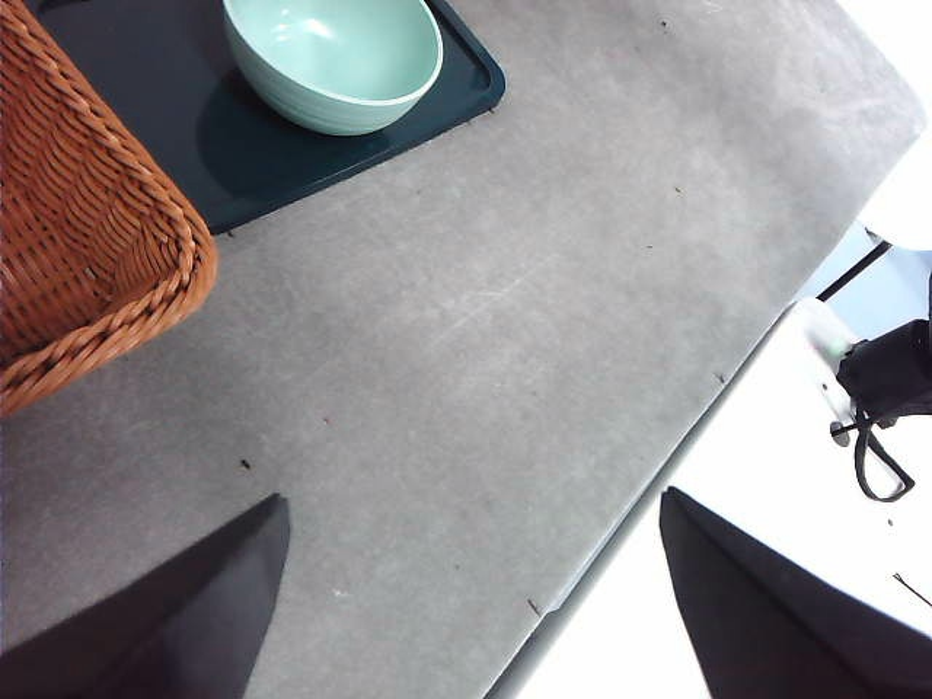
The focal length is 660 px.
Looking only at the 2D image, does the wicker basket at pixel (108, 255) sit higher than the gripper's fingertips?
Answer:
yes
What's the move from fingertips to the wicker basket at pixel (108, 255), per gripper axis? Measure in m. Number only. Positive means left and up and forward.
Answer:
(0.164, 0.007, 0.185)
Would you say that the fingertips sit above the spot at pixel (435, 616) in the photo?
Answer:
yes
